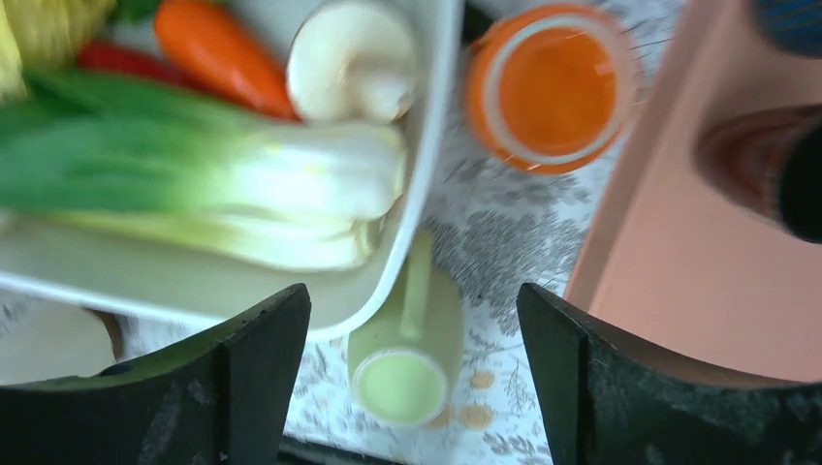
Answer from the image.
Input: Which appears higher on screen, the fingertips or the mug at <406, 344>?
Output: the fingertips
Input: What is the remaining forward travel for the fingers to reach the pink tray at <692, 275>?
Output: roughly 0.091 meters
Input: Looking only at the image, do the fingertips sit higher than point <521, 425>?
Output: yes
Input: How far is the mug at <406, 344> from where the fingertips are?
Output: roughly 0.098 meters
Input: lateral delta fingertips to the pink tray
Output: right: 0.203 meters
